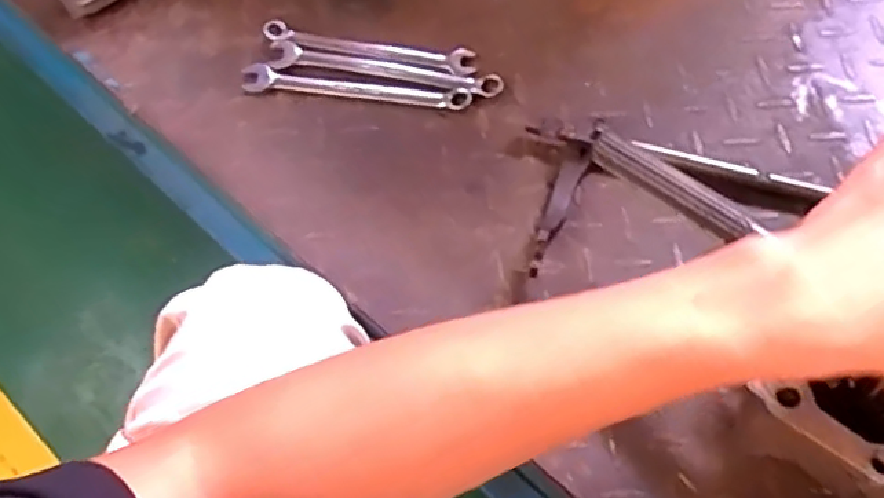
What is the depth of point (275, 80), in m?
0.552
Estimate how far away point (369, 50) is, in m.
0.567
